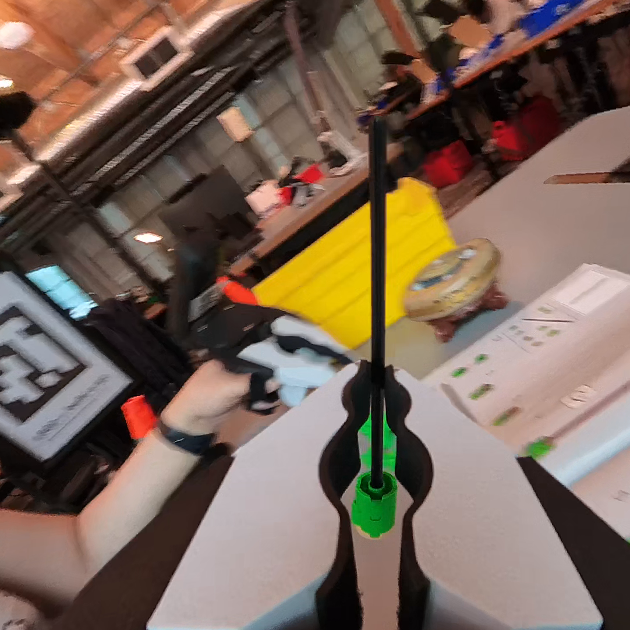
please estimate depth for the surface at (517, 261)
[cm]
The surface at (517, 261) has a depth from the camera of 48.2 centimetres.
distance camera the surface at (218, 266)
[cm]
The surface at (218, 266) has a depth from the camera of 45.1 centimetres.
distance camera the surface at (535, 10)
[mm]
In camera coordinates, the surface at (535, 10) has a depth of 2594 millimetres.
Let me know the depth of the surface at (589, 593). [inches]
Looking through the camera, the surface at (589, 593) is about 2.2 inches away.
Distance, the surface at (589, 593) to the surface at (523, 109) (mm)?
The estimated distance from the surface at (523, 109) to the surface at (589, 593) is 4344 millimetres.
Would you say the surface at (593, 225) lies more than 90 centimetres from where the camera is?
No
